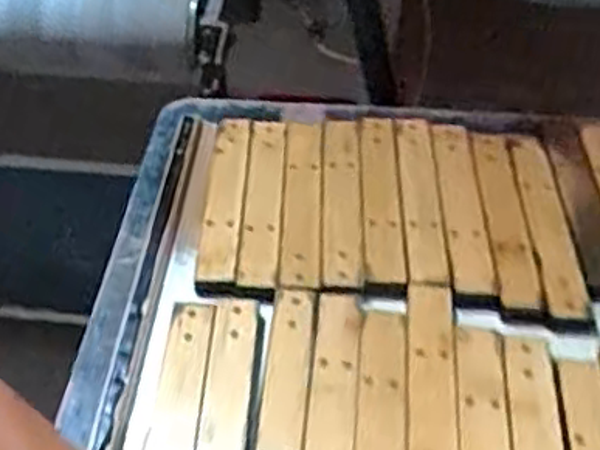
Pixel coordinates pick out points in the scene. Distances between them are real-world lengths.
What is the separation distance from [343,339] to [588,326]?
159 mm

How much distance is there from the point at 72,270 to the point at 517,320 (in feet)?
3.77

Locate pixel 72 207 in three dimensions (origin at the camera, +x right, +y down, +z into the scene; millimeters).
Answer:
(-402, -31, 1503)

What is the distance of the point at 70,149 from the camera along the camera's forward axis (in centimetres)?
143.8

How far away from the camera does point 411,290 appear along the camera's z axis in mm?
605

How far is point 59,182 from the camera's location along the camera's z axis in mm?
1463

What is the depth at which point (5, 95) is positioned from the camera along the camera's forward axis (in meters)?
1.41

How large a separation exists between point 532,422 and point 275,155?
308mm

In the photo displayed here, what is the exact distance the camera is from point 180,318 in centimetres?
58.1

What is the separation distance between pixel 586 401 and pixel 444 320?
0.321 ft

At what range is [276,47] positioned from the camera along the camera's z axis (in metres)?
1.54

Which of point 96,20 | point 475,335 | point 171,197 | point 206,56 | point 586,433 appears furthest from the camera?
point 96,20

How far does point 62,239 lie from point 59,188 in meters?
0.12

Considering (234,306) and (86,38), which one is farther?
(86,38)

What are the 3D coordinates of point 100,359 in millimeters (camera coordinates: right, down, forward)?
(-166, 111, 711)

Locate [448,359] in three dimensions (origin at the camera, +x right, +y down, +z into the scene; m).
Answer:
(0.093, 0.084, 0.558)

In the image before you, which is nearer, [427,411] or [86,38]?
[427,411]

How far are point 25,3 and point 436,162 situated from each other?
0.79 meters

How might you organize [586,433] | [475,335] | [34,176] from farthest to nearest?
[34,176] → [475,335] → [586,433]

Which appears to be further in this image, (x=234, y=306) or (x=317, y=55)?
(x=317, y=55)

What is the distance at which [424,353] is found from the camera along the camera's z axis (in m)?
0.56

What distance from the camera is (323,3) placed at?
1.43 m

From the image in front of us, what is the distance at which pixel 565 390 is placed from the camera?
0.54 m
